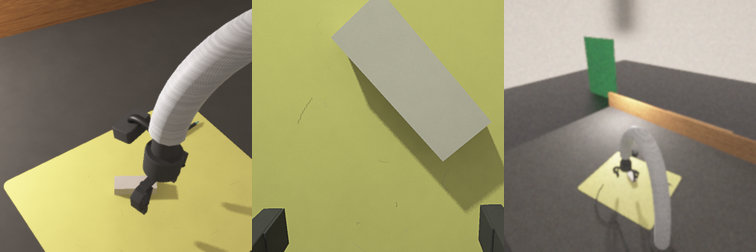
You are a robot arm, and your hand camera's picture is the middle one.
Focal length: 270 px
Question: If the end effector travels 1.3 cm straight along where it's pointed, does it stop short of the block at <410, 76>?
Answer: yes

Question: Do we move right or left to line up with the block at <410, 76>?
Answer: right

